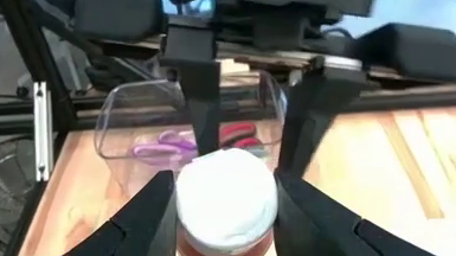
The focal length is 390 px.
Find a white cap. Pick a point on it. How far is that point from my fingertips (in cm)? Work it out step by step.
Where the fingertips would meet: pixel (232, 192), depth: about 10.9 cm
White cap: pixel (226, 192), depth: about 9.9 cm
Ahead = object depth - fingertip depth = 9.9 - 10.9 = -1.0 cm
Right of the fingertips: about -0.2 cm
Down from the fingertips: about -0.2 cm
Distance = sqrt(ahead^2 + right^2 + down^2) = sqrt((-1.0)^2 + (-0.2)^2 + (-0.2)^2) = 1.0 cm
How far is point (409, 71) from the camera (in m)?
0.180
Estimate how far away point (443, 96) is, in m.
0.602
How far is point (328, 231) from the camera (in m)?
0.071
